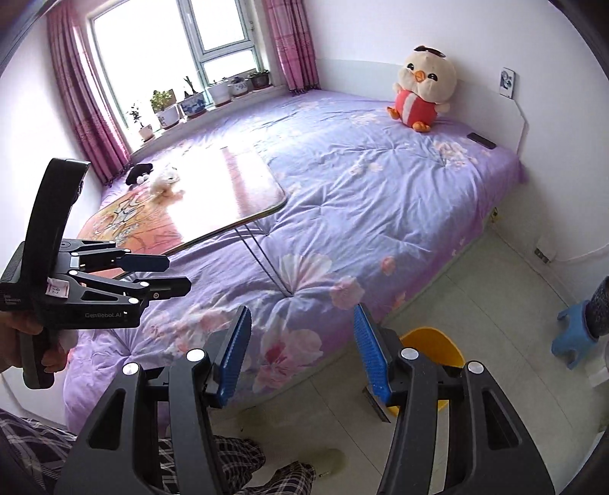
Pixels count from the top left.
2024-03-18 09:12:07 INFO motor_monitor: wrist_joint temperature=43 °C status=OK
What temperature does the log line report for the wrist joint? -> The log line reports a wrist joint temperature of 43 °C.
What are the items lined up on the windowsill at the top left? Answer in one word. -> Plants
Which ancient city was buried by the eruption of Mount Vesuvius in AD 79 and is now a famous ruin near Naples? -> The city was Pompeii.
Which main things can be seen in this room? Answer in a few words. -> Bed, folding table, plush toys, potted plants, curtains
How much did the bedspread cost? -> I can't tell the bedspread's price from the photo.
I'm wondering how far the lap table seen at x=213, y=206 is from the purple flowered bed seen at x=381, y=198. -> About 50.5 cm.
